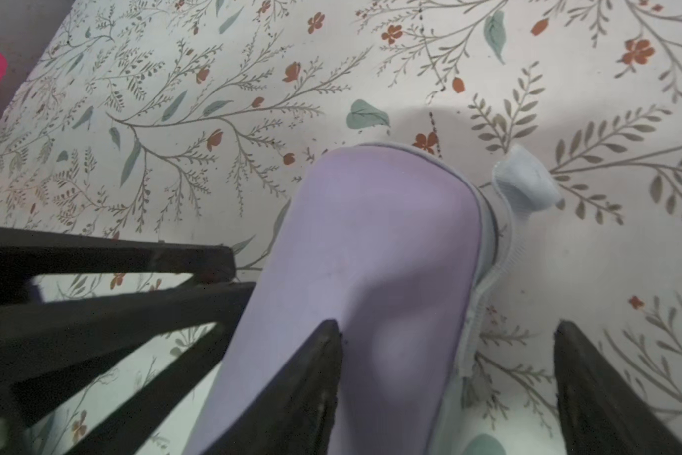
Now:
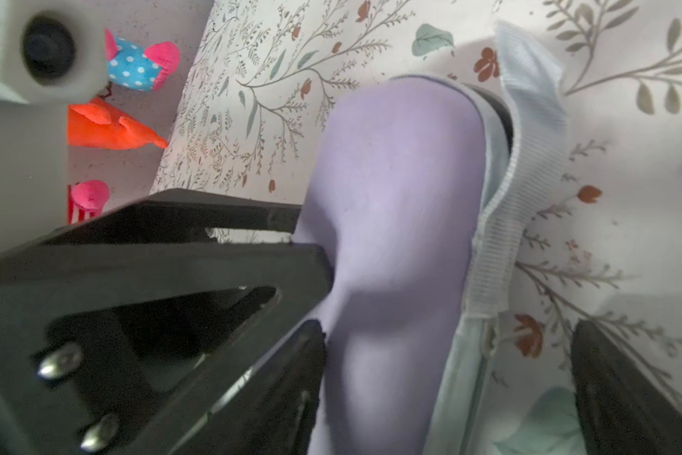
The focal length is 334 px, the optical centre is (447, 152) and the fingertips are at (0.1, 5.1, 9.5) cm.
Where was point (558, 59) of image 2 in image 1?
[480, 155]
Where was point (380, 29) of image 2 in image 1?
[311, 94]
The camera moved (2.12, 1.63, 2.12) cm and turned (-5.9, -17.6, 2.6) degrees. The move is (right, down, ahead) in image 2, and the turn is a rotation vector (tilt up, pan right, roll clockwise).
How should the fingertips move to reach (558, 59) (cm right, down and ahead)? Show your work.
Same point in image 1: (480, 155)
Lens distortion: small, but non-square pixels can throw off triangulation
Depth by eye ~ 12.7 cm
Right of the camera ~ 4.2 cm
Down from the camera ~ -3.3 cm
From the fingertips = (right, down, depth) - fingertips = (4.2, -3.3, 12.7) - (0.1, 5.1, 9.5) = (4.1, -8.4, 3.2) cm
Is that point where the fingertips would close? no
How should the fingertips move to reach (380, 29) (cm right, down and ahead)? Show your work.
Same point in image 1: (311, 94)
Lens distortion: small, but non-square pixels can throw off triangulation
Depth by eye ~ 21.4 cm
Right of the camera ~ -4.3 cm
Down from the camera ~ -7.3 cm
From the fingertips = (right, down, depth) - fingertips = (-4.3, -7.3, 21.4) - (0.1, 5.1, 9.5) = (-4.4, -12.4, 11.9) cm
Is that point where the fingertips would close? no
